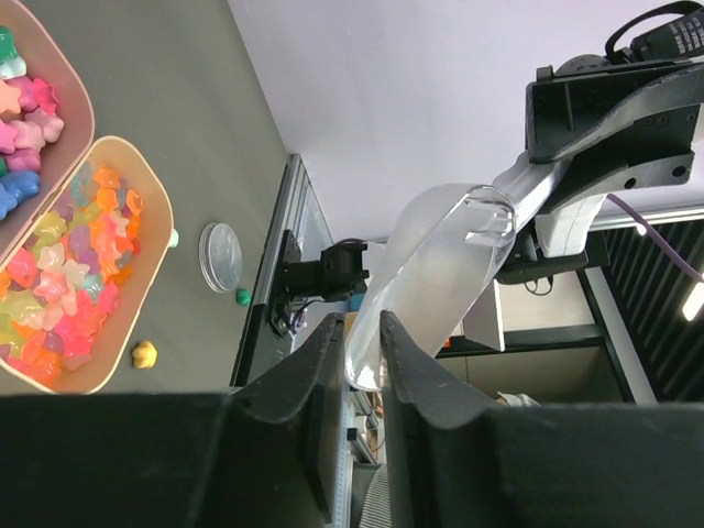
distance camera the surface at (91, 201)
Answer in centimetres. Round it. Approximately 32 centimetres
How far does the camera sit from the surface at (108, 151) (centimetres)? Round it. Approximately 33 centimetres
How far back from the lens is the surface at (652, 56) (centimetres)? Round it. Approximately 31 centimetres
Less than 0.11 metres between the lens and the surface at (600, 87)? Nope
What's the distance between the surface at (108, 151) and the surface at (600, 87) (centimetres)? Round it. Approximately 35 centimetres
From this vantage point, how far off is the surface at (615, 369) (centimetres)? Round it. Approximately 406 centimetres
